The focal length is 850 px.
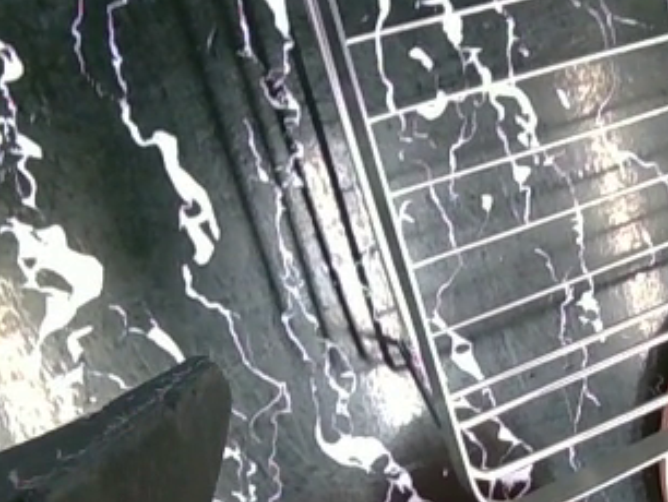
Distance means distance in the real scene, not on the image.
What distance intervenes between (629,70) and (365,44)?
0.127 metres

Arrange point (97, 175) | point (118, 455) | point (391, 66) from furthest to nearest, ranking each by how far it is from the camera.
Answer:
point (391, 66)
point (97, 175)
point (118, 455)

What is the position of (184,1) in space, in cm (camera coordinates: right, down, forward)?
(-5.5, -9.4, 33.3)

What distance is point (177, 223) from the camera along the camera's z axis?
342 mm

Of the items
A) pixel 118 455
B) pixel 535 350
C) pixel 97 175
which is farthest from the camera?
pixel 535 350

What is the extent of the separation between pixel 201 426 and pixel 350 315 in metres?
0.227

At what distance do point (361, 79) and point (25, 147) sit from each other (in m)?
0.128

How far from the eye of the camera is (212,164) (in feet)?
1.123

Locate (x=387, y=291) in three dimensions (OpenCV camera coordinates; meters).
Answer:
(0.024, 0.017, 0.365)

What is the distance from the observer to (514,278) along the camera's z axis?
37.9cm

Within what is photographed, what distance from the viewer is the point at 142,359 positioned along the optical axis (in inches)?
13.56

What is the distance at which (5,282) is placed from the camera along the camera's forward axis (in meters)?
0.330

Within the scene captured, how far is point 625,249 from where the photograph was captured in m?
0.391

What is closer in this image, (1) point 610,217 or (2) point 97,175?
(2) point 97,175

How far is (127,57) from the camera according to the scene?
0.331 meters

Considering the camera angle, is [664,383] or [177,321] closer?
[177,321]

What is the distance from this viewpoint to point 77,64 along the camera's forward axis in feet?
1.073

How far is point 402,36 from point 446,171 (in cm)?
5.9

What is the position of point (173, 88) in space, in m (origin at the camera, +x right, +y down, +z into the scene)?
(-0.059, -0.061, 0.336)

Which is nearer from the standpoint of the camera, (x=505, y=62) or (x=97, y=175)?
(x=97, y=175)

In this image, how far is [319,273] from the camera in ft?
1.172

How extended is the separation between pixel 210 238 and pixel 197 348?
0.044 meters

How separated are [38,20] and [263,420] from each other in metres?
0.173
